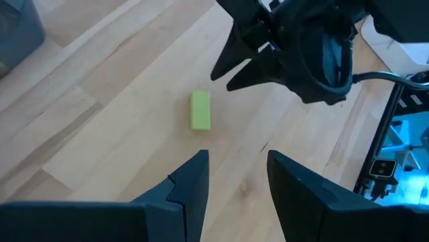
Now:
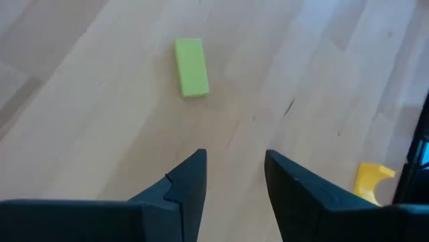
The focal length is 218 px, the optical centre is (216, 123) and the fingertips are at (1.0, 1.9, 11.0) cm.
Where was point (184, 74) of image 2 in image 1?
[194, 114]
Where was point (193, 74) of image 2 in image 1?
[200, 115]
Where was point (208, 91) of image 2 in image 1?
[209, 128]
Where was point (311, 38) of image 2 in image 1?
[284, 103]
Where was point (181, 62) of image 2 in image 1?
[193, 106]
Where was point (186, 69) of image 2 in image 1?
[196, 111]
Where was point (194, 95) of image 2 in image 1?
[199, 129]
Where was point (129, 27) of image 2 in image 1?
[162, 80]
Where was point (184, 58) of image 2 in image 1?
[196, 104]
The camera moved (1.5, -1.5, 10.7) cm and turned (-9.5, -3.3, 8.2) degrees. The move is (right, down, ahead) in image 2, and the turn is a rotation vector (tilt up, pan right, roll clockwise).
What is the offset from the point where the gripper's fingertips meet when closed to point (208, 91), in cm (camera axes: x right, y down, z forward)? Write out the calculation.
Same point in image 1: (209, 128)
Lens distortion: small
With the camera's turn undone = (209, 128) rotated by (9.5, 3.3, -8.2) degrees = (220, 92)
Shift in x = 220 − 208 = 12 px
Pixels from centre = 220 − 216 = 4 px
Depth = (focal length × move right − pixels from centre × move ahead) ÷ shift = (218 × 1.5 − 4 × 10.7) ÷ 12 = (327 − 42.8) ÷ 12 = 284.2 ÷ 12 = 23.7 cm
Right of the camera = (x − centre x) × depth ÷ focal length = (208 − 216) × 23.7 ÷ 218 = -0.9 cm
Down from the camera = (y − centre y) × depth ÷ focal length = (91 − 123) × 23.7 ÷ 218 = -3.5 cm
From the fingertips = (right, down, depth) − fingertips = (-0.9, -3.5, 23.7) − (1.0, 1.9, 11.0) = (-1.9, -5.4, 12.7) cm
If I closed now, would that point be between the fingertips? no
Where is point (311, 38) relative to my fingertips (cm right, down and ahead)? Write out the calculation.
Same point in image 1: (284, 103)
Lens distortion: small
With the camera's turn undone = (284, 103) rotated by (9.5, 3.3, -8.2) degrees = (294, 54)
Shift in x = 294 − 311 = -17 px
Pixels from centre = 294 − 216 = 78 px
Depth = (focal length × move right − pixels from centre × move ahead) ÷ shift = (218 × 1.5 − 78 × 10.7) ÷ (-17) = (327 − 834.6) ÷ (-17) = -507.6 ÷ (-17) = 29.9 cm
Right of the camera ≈ 13.2 cm
Down from the camera ≈ -11.7 cm
From the fingertips = (right, down, depth) − fingertips = (13.2, -11.7, 29.9) − (1.0, 1.9, 11.0) = (12.2, -13.6, 18.9) cm
If I closed now, would that point be between the fingertips? no
